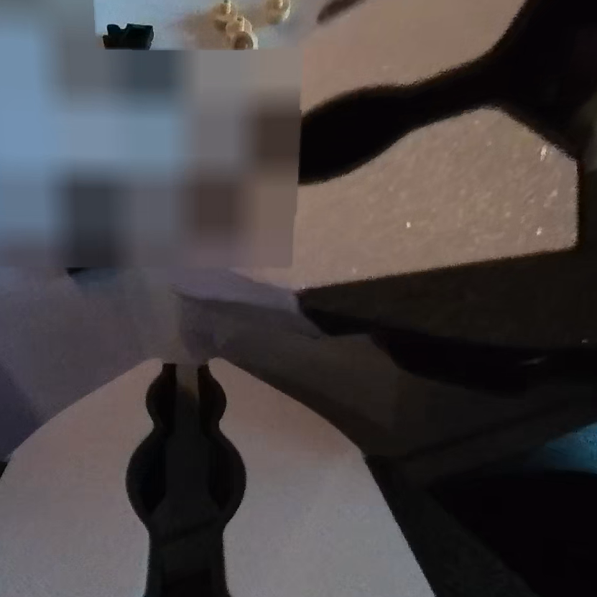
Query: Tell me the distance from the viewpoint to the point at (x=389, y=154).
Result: ~4.2 inches
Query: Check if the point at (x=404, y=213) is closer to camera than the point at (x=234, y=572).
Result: no
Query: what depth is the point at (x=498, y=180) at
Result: ~3.8 inches
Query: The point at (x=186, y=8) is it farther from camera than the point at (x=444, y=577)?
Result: yes
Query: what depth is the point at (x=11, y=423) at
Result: ~5.0 inches
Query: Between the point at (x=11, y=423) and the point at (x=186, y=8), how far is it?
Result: ~5.5 inches
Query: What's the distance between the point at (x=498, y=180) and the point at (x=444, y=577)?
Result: ~2.2 inches
